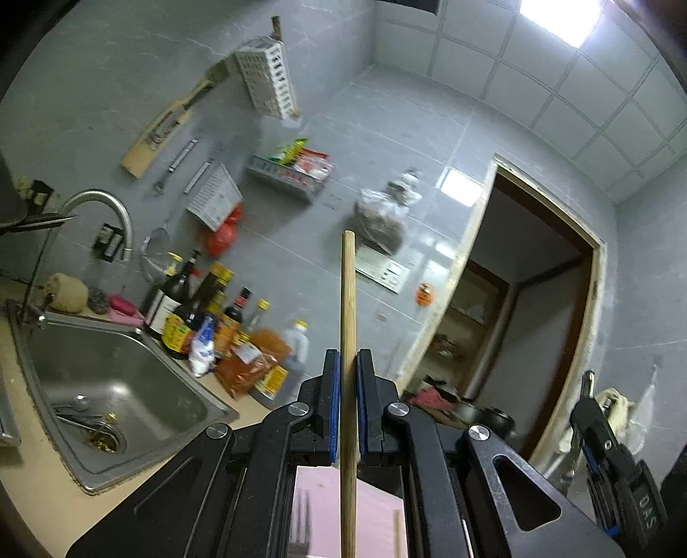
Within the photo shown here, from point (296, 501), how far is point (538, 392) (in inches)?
53.32

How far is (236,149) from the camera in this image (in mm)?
674

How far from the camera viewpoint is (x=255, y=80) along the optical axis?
19.40 inches

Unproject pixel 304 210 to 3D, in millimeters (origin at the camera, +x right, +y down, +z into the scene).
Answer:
(-134, -263, 840)

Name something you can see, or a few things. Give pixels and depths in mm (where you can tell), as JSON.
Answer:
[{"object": "long wooden stick", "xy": [347, 301], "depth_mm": 134}, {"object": "steel sink", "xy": [107, 386]}, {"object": "curved tap", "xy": [122, 210]}]

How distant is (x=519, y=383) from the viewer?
4.162 feet

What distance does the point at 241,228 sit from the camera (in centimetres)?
83.2

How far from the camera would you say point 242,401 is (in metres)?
0.575

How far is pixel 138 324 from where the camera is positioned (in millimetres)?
526

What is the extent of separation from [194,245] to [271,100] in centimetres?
49.6

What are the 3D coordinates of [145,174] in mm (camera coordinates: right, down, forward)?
(-455, -263, 431)

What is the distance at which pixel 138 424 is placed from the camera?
395 millimetres

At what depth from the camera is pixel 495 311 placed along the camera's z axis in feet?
6.549

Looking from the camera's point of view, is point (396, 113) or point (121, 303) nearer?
point (121, 303)

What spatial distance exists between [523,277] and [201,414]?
233.0 centimetres

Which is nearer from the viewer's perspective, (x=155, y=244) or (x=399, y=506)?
(x=399, y=506)

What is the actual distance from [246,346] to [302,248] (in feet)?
1.138

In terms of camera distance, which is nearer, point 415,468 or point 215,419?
point 415,468
